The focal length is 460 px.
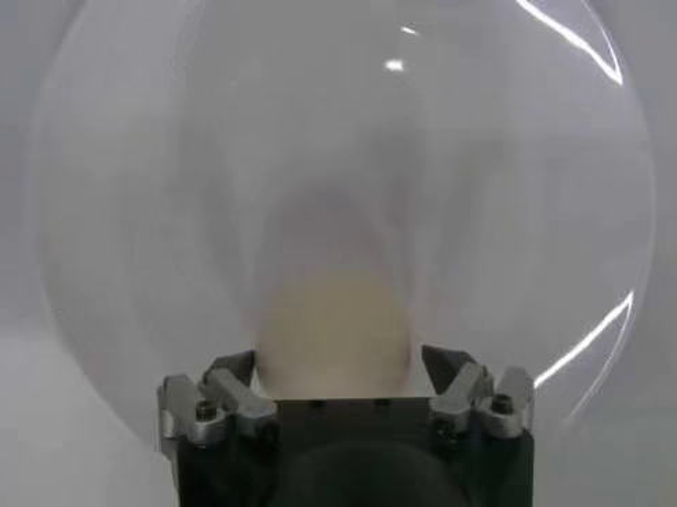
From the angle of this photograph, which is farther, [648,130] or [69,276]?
[648,130]

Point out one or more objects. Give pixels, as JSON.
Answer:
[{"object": "bun", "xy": [334, 334]}]

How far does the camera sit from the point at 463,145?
25.4 centimetres

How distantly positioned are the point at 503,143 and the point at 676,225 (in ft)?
0.39

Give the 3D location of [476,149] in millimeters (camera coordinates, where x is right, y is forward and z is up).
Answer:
(77, 255, 58)

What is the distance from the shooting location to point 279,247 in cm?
24.3

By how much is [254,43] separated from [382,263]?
136 mm

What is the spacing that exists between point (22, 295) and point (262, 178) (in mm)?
140

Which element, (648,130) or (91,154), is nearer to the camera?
(91,154)

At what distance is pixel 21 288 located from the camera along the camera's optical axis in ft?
0.76

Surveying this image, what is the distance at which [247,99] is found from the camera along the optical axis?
0.24m

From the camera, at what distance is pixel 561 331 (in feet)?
0.83

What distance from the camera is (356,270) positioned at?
246 millimetres

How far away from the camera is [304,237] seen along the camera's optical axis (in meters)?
0.24

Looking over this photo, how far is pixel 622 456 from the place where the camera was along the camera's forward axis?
261 mm

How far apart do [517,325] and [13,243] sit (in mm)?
275

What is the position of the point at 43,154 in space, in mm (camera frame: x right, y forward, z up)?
(-141, 213, 47)
